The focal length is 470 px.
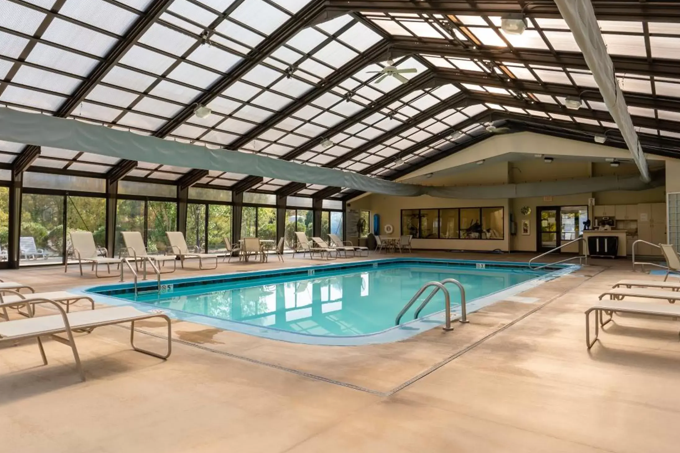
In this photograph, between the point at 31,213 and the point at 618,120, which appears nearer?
the point at 618,120

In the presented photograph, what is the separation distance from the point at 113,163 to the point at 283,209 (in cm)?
690

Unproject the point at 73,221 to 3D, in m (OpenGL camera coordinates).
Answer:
(-7.22, 0.16, -12.76)

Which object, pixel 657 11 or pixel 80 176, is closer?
pixel 657 11

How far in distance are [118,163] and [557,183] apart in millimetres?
14220

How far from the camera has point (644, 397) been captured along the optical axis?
2943mm

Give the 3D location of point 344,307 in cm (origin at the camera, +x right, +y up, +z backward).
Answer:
(10, -148, -867)

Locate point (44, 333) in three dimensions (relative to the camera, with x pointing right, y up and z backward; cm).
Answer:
(-191, -69, -309)

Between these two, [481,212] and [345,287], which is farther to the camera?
[481,212]

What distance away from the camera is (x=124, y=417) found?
8.63ft

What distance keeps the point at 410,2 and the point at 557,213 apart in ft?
46.8

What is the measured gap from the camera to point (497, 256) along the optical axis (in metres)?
17.2

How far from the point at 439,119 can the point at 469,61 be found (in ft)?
17.4

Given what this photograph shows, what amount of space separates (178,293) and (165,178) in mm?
6382

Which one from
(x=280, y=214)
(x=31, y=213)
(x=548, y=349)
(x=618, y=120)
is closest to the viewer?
(x=548, y=349)

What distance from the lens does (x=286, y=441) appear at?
232 centimetres

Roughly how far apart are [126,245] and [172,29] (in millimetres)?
5175

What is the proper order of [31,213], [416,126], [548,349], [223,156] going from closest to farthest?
[548,349], [223,156], [31,213], [416,126]

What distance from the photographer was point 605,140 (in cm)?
1295

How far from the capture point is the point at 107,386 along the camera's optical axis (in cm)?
315

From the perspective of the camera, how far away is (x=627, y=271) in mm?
11363

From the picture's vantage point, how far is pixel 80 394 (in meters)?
3.00

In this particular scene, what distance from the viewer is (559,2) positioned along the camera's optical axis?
2632 millimetres
